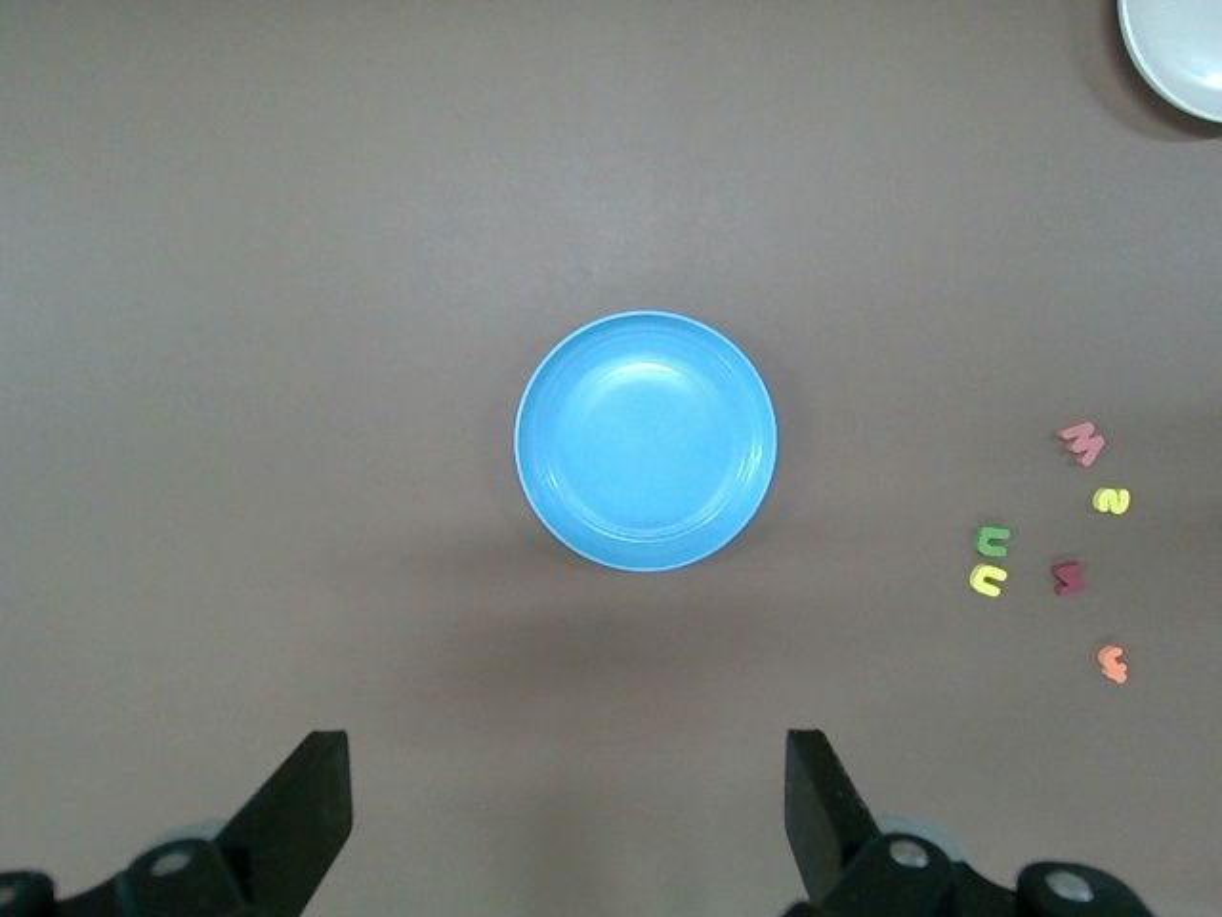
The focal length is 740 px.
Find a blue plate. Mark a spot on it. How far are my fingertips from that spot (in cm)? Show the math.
Where the fingertips would meet: at (570, 746), depth: about 16.4 cm
Blue plate: at (646, 442), depth: about 57.8 cm
Ahead = object depth - fingertip depth = 57.8 - 16.4 = 41.4 cm
Right of the fingertips: about 3.3 cm
Down from the fingertips: about -8.1 cm
Distance = sqrt(ahead^2 + right^2 + down^2) = sqrt(41.4^2 + 3.3^2 + (-8.1)^2) = 42.3 cm
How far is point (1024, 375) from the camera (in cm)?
57.7
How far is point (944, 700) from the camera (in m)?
0.616
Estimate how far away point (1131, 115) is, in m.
0.550
